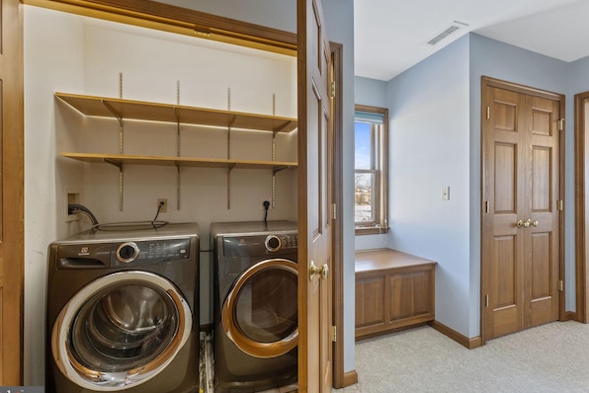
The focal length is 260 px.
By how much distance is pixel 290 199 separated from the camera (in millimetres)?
2474

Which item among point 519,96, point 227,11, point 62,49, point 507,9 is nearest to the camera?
point 227,11

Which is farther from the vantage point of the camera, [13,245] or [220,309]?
[220,309]

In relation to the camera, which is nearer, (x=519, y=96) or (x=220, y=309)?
(x=220, y=309)

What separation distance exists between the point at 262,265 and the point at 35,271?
1.14 m

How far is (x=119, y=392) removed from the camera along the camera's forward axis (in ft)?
4.43

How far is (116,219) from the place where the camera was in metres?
1.99

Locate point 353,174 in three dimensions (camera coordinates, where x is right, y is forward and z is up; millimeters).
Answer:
(391, 1752, 148)

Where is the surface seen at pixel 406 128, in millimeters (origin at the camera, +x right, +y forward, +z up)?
(1218, 2866, 736)

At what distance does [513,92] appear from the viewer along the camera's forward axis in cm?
236

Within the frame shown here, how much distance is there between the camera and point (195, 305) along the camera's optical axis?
1493 mm

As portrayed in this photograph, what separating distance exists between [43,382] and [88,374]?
315mm

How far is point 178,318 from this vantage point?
1450 millimetres

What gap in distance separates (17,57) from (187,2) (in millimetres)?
755

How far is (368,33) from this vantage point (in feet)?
7.12

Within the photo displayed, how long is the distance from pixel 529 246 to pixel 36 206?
3641 millimetres

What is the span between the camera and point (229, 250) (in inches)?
60.8

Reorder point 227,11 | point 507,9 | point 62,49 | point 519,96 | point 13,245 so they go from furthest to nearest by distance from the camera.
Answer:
point 519,96 > point 507,9 > point 62,49 > point 227,11 > point 13,245

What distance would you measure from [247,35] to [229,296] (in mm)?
1463

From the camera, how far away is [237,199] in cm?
232

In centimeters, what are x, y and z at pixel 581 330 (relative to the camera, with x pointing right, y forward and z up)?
(261, 241, -122)

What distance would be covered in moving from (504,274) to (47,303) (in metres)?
3.20

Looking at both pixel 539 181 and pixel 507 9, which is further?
pixel 539 181
